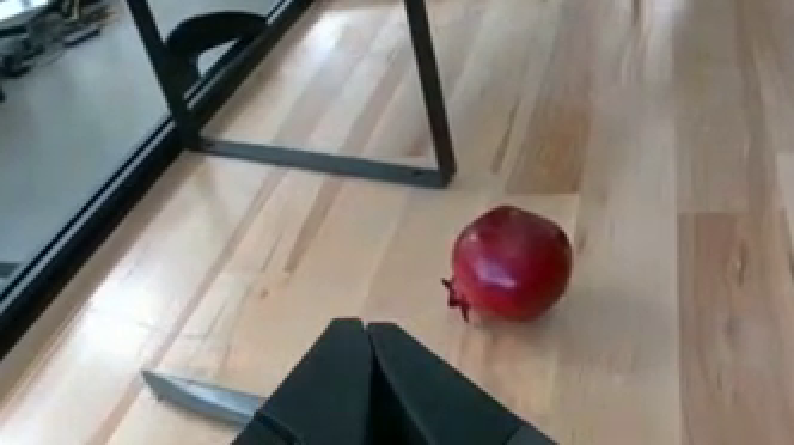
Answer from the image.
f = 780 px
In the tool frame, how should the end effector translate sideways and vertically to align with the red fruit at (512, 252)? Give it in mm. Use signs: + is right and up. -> [75, -55]
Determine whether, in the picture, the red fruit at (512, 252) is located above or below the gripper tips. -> above
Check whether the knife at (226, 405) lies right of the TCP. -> nope
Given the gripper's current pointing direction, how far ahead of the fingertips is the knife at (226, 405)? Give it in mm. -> 189
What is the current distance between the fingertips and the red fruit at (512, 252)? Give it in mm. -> 212
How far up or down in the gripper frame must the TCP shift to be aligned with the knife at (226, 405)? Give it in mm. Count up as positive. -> -125
